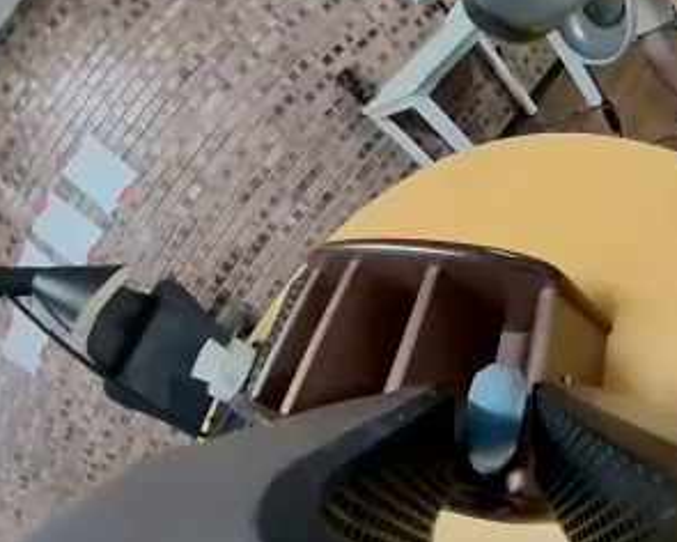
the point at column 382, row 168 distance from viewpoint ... 69 inches
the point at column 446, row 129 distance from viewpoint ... 47 inches
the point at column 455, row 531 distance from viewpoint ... 7 inches
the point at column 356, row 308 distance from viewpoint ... 8 inches
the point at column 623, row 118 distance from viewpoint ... 43 inches
